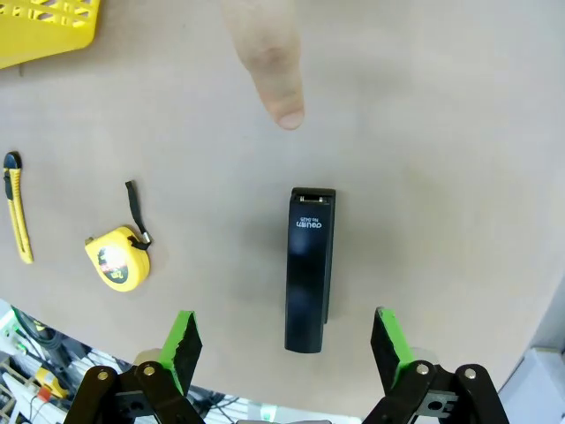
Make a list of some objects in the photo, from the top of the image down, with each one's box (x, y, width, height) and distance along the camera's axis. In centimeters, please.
yellow utility knife: [4, 152, 30, 111], 27.2 cm
yellow tape measure: [85, 181, 66, 111], 26.4 cm

